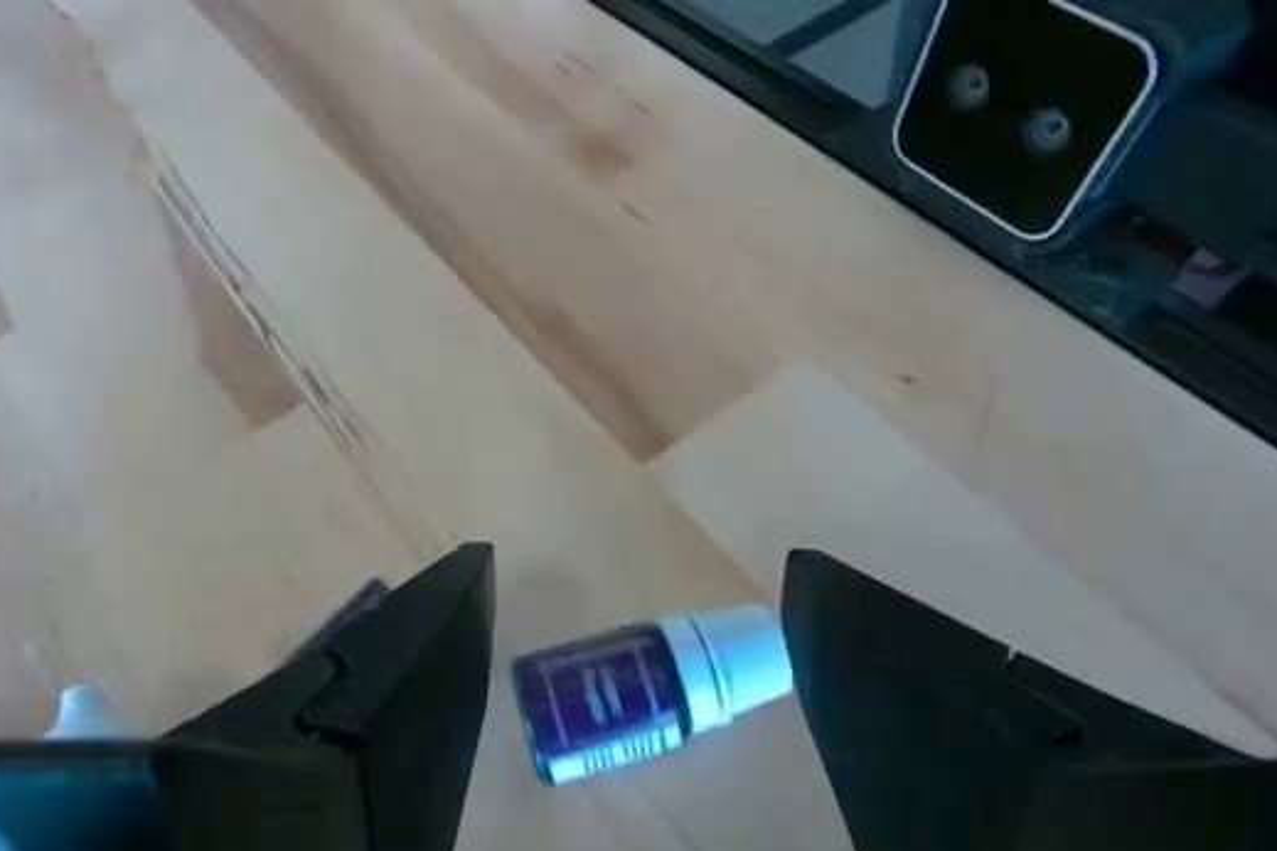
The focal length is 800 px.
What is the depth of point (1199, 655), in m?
0.15
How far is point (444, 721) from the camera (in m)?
0.08
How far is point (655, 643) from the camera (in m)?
0.14
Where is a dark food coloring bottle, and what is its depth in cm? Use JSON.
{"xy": [628, 689], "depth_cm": 13.3}
